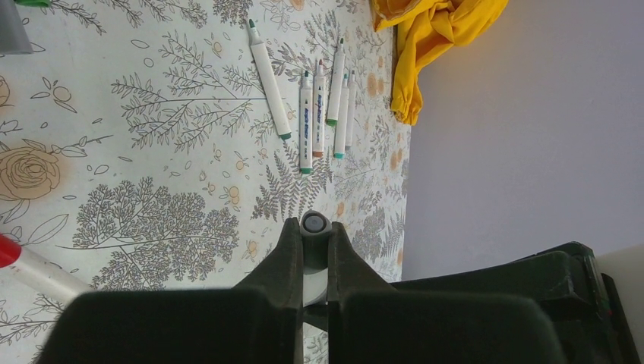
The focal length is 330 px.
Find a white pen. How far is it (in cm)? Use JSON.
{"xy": [258, 47], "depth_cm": 28.0}
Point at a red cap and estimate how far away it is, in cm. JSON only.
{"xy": [10, 246], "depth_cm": 15.1}
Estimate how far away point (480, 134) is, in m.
0.709
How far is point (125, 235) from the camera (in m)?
0.205
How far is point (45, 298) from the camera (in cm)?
17.1
